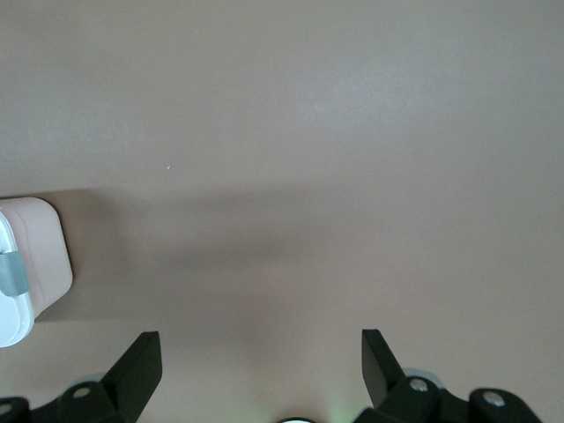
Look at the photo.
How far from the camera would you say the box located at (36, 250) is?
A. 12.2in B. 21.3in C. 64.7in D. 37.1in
B
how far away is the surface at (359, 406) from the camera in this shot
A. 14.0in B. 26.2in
B
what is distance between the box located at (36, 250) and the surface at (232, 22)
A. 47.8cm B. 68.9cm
A
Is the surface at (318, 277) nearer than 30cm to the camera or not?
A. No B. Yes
A
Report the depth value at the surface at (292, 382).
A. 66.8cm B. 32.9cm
A
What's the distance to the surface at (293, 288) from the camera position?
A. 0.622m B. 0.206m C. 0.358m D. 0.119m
A
